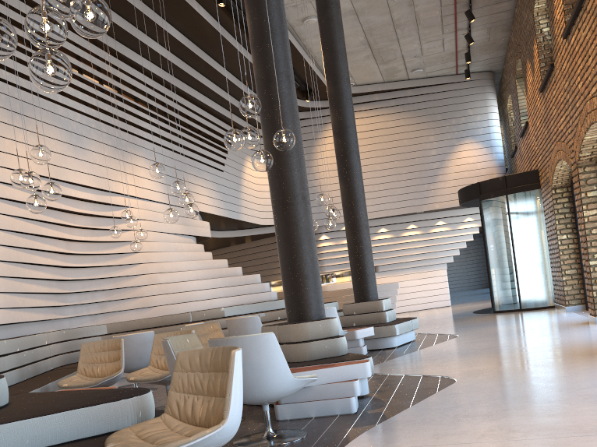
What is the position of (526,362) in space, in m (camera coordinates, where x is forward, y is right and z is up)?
(6.82, 2.25, -1.38)

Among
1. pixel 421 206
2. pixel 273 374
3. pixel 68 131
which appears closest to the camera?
pixel 273 374

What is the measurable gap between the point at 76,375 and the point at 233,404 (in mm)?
4542

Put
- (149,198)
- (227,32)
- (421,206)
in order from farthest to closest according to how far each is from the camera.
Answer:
(421,206) > (227,32) > (149,198)

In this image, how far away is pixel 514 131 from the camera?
19476 mm

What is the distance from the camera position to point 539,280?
14.1 metres

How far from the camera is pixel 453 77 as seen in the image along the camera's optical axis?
19.1 m

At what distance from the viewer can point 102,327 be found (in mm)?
10601

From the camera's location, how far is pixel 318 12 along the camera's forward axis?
37.1ft

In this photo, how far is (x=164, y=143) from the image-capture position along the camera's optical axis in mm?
12718

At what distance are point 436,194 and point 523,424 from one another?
1505 centimetres

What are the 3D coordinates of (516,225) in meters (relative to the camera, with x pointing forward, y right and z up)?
(14.32, 4.39, -0.07)

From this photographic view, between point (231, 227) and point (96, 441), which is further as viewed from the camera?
point (231, 227)

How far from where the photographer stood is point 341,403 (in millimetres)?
5241

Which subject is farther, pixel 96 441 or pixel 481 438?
pixel 481 438

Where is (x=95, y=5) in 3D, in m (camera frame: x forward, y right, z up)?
(2.82, -0.81, 0.86)

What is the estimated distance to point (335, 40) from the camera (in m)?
11.1

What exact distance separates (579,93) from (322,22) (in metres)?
4.04

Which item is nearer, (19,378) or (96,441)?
(96,441)

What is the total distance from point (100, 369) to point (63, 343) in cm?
305

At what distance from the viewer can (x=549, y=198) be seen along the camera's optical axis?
42.7 feet

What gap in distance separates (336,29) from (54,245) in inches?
213

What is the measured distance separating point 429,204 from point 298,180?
12.8m
